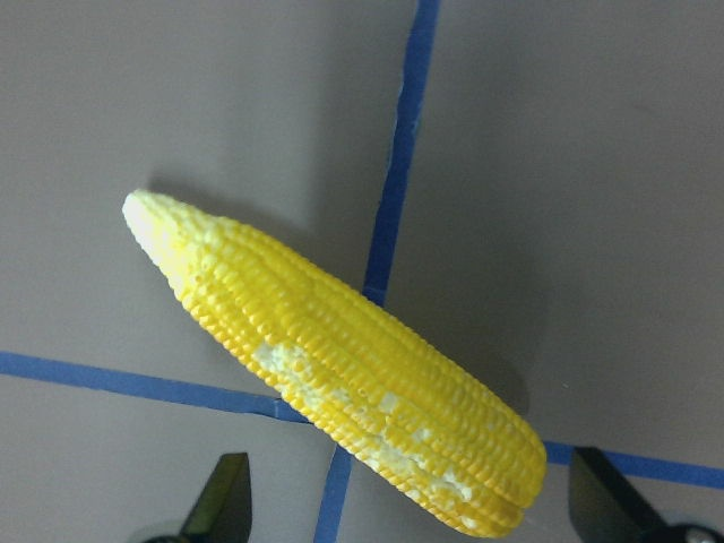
[request] Are the camera and the spot at <171, 428> separated by more than 380mm?
[reply] No.
[request] How far does the spot at <26, 493> lie from the point of view of this shot, in millimetres? Tell me briefly.
[reply] Close to 231mm.
[request] What is the depth value of the spot at <606, 137>, in millimetres? Tell me briefly.
[reply] About 219mm.
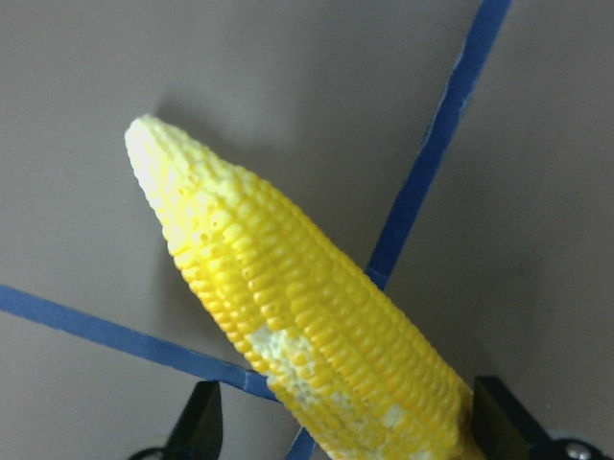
[request] Are the camera and the spot at <353, 276> separated by more than 200mm?
[reply] No.
[request] How far does the spot at <22, 233> lie from the point of view of this shot, in millimetres? Tell me briefly.
[reply] Close to 165mm.
[request] What is the depth value of the spot at <514, 368>, in millimetres? Tell me briefly.
[reply] About 187mm.
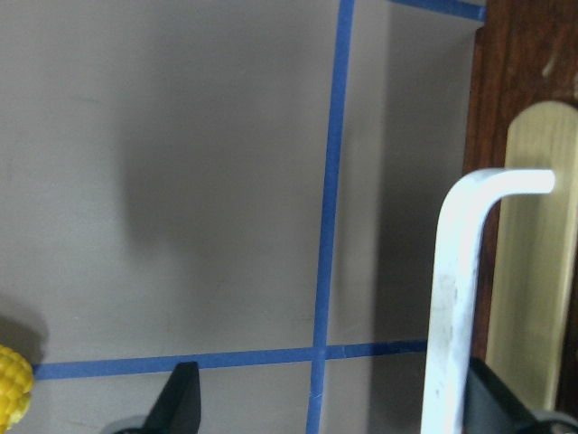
[request] Are the camera and the spot at <189, 174> separated by more than 600mm?
[reply] No.
[request] How far does the spot at <360, 17> lie from the point of view of this shot, in millimetres? Tell me briefly.
[reply] Close to 267mm.
[request] What is the depth value of the spot at <476, 418>, in millimetres? Tell me briefly.
[reply] About 129mm.
